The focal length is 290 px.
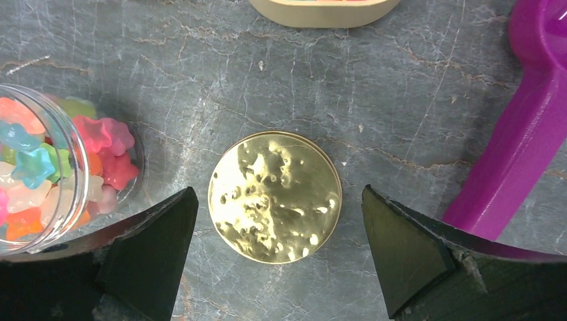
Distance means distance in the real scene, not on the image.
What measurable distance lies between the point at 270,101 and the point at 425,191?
0.112 m

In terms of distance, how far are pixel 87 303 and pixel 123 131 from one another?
0.132 meters

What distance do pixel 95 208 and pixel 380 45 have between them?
0.621 ft

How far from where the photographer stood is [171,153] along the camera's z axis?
190 mm

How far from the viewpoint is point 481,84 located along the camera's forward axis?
6.71 inches

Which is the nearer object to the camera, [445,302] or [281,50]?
[445,302]

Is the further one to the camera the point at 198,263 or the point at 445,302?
the point at 198,263

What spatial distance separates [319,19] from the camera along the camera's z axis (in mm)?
148

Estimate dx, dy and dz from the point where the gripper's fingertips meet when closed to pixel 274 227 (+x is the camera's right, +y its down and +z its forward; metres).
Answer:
(-0.003, 0.024, 0.030)

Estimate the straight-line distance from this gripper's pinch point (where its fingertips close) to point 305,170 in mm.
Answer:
31

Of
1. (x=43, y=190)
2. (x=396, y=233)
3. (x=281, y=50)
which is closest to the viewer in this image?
(x=396, y=233)

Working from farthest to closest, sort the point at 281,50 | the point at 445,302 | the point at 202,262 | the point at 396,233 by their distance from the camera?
1. the point at 202,262
2. the point at 281,50
3. the point at 396,233
4. the point at 445,302

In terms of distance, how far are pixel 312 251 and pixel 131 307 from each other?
115 millimetres

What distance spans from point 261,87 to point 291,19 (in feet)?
0.144

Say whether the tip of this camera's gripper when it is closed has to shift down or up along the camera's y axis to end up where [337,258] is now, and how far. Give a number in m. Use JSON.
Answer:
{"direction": "down", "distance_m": 0.047}

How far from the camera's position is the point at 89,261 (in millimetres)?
66

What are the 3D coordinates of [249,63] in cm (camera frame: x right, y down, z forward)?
(-2.0, -6.1, 17.9)

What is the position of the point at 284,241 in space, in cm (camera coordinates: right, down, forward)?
(0.1, 5.0, 18.0)

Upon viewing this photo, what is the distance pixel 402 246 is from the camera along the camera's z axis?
9.9 cm

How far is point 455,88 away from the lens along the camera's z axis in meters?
0.172

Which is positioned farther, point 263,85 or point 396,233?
point 263,85

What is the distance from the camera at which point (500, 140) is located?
5.83 inches

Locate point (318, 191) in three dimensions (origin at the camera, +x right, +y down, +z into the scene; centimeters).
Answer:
(2.2, 1.8, 17.5)

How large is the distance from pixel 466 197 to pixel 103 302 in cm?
17.2

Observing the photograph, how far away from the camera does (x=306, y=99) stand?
0.588 ft

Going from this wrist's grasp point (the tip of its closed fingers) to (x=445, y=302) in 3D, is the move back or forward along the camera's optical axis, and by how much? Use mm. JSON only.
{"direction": "back", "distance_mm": 76}

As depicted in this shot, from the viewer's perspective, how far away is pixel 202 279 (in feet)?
0.655
